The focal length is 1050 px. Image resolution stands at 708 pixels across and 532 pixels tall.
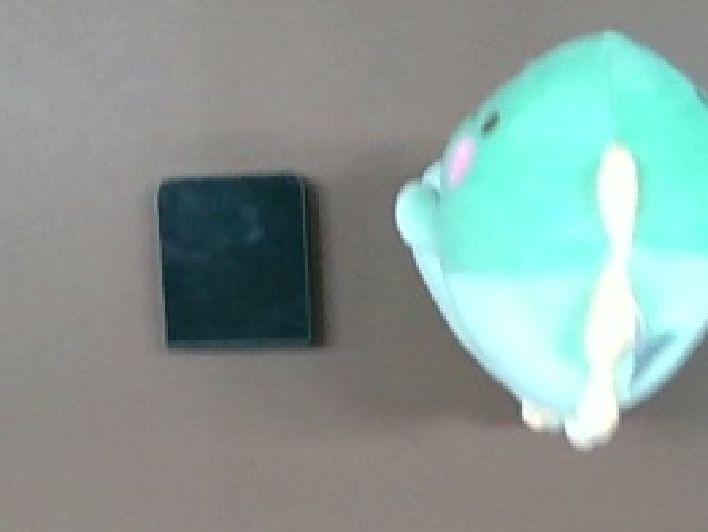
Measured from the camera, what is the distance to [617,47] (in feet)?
1.16

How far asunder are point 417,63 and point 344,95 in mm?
37

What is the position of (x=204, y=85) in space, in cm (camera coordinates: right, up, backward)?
(-7.2, 8.6, -51.3)

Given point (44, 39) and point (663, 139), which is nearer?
point (663, 139)

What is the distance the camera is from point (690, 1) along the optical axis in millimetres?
495

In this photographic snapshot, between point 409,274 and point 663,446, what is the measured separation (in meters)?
0.15

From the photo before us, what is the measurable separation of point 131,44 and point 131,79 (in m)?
0.02

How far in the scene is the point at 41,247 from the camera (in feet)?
1.71

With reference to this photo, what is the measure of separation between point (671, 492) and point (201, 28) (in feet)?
1.04

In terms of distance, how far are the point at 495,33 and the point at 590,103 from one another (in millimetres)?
171

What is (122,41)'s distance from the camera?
1.689 feet

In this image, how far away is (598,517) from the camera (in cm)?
50.7

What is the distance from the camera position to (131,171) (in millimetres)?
518

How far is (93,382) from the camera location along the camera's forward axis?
0.52m

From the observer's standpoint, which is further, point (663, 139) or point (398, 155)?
point (398, 155)

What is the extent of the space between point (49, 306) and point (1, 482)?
0.10 meters

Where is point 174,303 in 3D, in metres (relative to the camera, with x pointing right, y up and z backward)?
(-0.087, -0.019, -0.506)

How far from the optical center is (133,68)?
51.5 centimetres

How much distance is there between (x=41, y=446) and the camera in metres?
0.53

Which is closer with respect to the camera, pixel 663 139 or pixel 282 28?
pixel 663 139

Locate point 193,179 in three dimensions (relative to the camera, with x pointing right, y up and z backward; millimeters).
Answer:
(-77, 40, -505)
